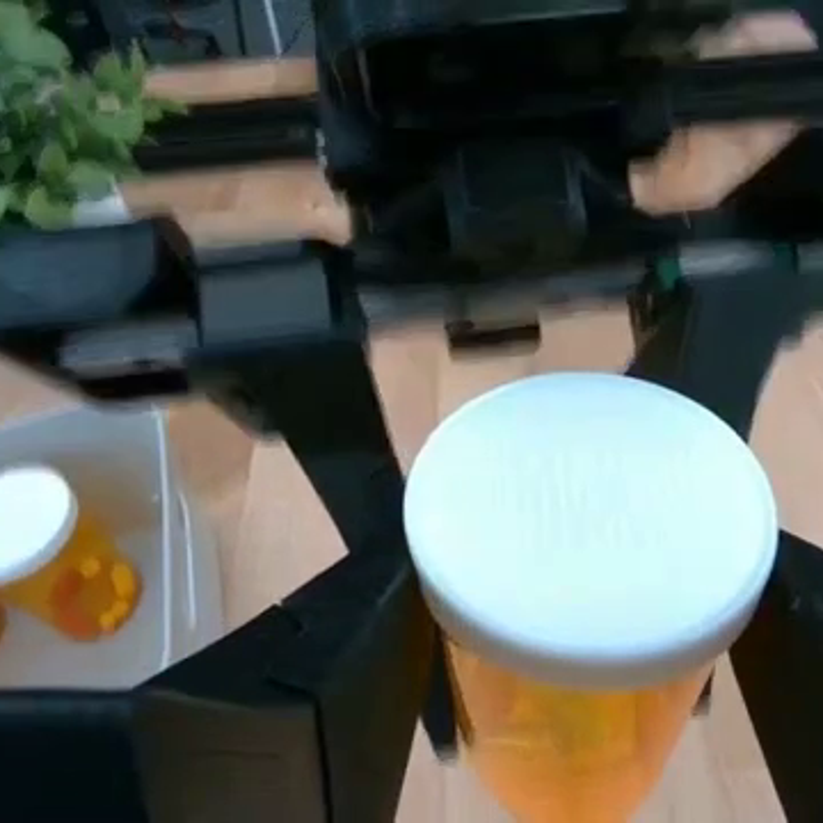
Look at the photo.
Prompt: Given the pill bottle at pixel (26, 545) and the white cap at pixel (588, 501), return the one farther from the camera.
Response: the pill bottle

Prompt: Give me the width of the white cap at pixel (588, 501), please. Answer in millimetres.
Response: 44 mm

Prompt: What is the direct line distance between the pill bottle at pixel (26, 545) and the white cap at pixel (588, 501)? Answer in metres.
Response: 0.241 m

